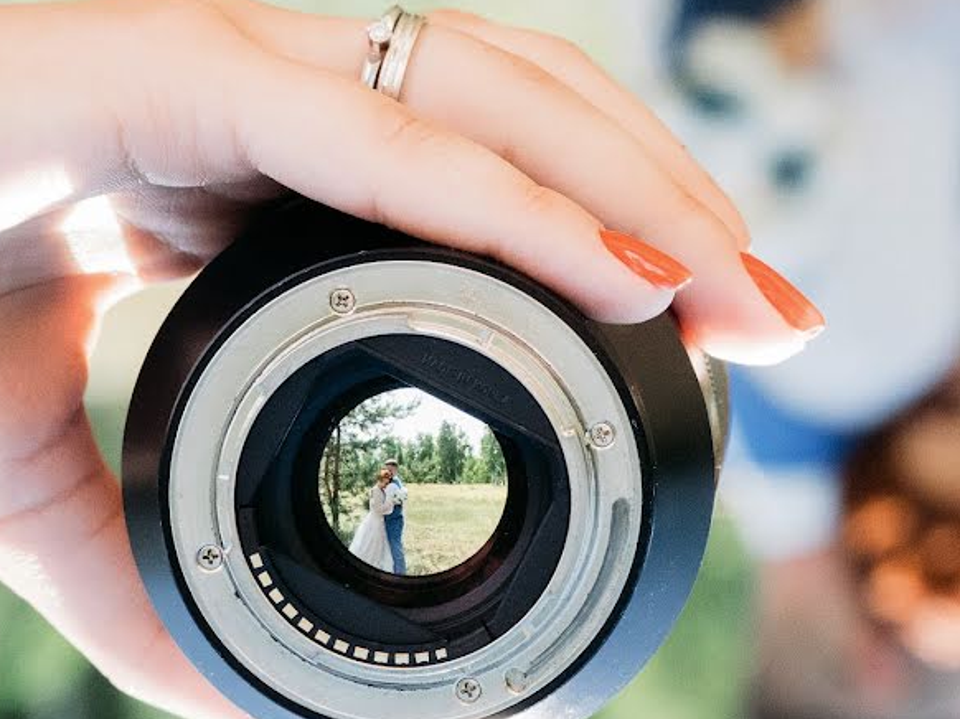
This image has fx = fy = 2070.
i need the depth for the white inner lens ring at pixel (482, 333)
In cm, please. 25.0 cm.
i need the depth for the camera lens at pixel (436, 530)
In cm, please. 25.4 cm.
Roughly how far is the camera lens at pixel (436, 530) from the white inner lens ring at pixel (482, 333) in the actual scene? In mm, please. 25 mm.
